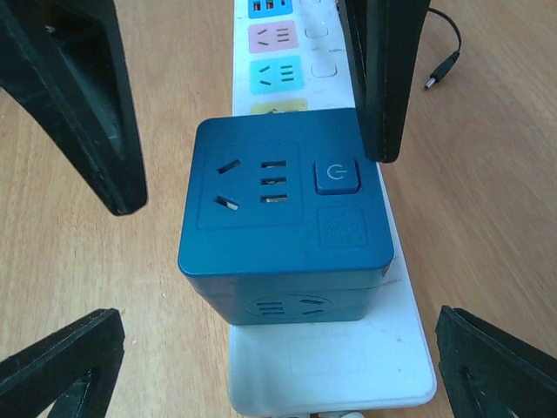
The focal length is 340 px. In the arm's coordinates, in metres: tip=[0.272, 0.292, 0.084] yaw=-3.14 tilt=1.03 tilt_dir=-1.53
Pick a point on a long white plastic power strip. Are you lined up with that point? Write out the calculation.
Long white plastic power strip: pixel (292, 370)
Spot straight below the gripper: (285, 355)
Error right in the image ≈ 0.003 m
Error up in the image ≈ -0.005 m
Image right, in the arm's axes = (cos(yaw), sin(yaw)) = (cos(-3.14), sin(-3.14)) = (-1.000, -0.002)
Image up, in the arm's axes = (-sin(yaw), cos(yaw)) = (0.002, -1.000)
Move = error right × image right + error up × image up = 0.003 × (-1.000, -0.002) + (-0.005) × (0.002, -1.000) = (-0.003, 0.005) m
New position = tip + move = (0.272, 0.292) + (-0.003, 0.005) = (0.269, 0.297) m
Length of the move = √((-0.003)² + 0.005²) = 0.006 m
Lined up (within 0.02 m)? 0.006 < 0.02, so yes
